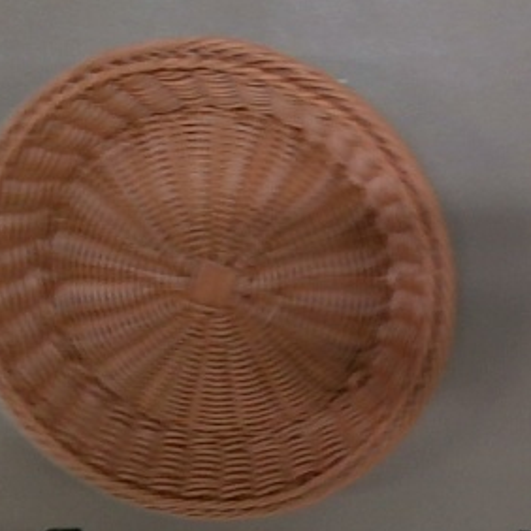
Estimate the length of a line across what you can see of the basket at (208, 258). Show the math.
True size ≈ 28.8 cm
Edge pixels: (206, 40), (206, 516)
Size in the image = 516 - 40 = 476 px
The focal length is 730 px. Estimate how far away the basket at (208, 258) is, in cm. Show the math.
Distance from the camera = focal length × true size / size in the image = 730 × 28.8 / 476 = 44.2 cm
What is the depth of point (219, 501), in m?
0.468
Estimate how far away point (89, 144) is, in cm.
43.9
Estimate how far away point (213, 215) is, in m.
0.457
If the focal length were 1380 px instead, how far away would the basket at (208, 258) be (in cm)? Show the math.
Distance from the camera = focal length × true size / size in the image = 1380 × 28.8 / 476 = 83.5 cm
